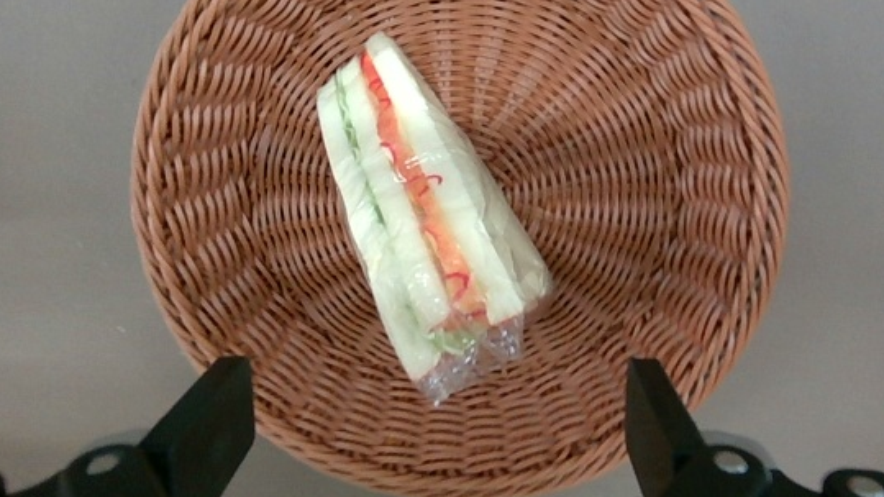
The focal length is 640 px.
- Which way, left or right, should the basket near 651,58 be dragged across the image to reach the sandwich near 430,214?
- left
- In screen terms, is the basket near 651,58 up or down from the sandwich near 430,214?
- up
- Say the robot moves its gripper 330 mm forward in the direction it's pointing. Would the fingertips end up past where they'd be level with the basket near 651,58? (Y/N)
- Y
- Picture the gripper moving 37 mm forward the way it points: would its fingertips end up short of the sandwich near 430,214? (Y/N)
- Y
